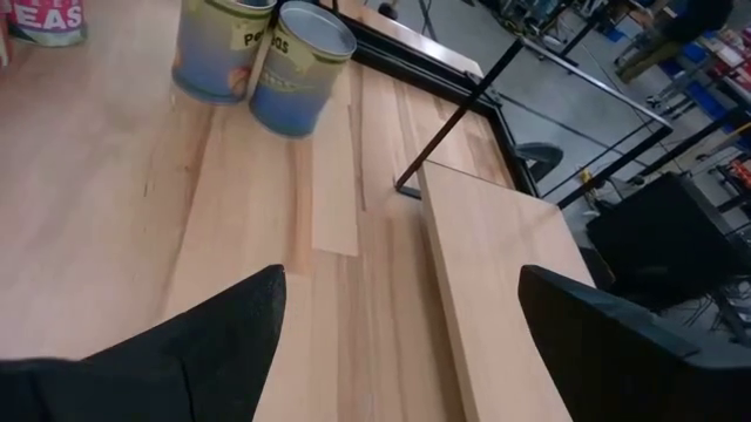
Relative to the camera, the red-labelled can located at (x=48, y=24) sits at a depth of 28.6 cm.
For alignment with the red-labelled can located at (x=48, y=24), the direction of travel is left.
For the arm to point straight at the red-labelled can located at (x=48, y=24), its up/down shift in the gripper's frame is 9.0 cm up.
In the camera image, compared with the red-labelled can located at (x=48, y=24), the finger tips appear lower.
